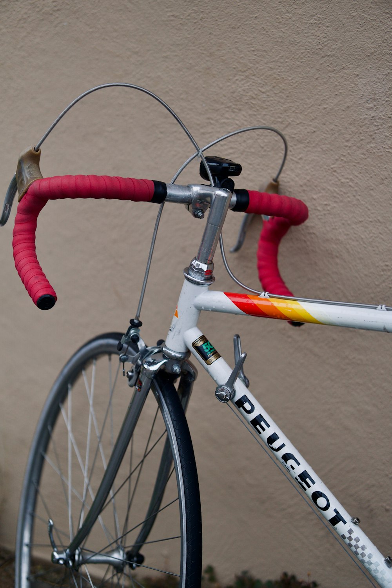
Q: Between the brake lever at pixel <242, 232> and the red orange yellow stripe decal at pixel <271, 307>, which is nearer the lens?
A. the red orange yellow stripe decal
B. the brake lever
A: A
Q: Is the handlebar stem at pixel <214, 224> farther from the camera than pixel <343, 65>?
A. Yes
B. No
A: B
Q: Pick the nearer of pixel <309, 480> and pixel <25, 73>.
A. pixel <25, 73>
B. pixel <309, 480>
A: B
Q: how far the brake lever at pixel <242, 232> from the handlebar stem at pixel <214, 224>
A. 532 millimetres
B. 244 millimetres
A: B
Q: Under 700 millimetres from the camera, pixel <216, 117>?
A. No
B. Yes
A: A
